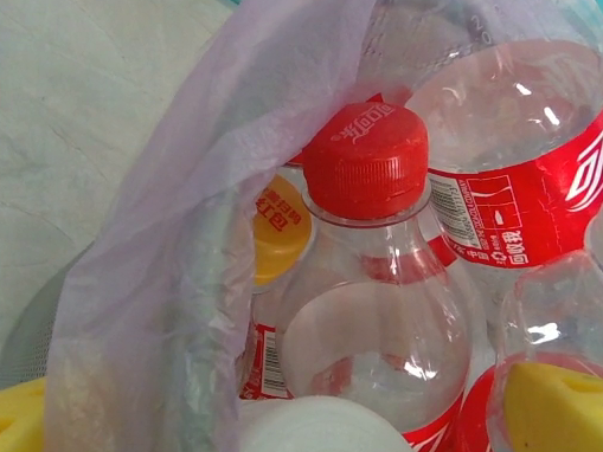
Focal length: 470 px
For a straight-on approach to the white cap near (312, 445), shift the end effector 0 mm to the right and 1 mm down.
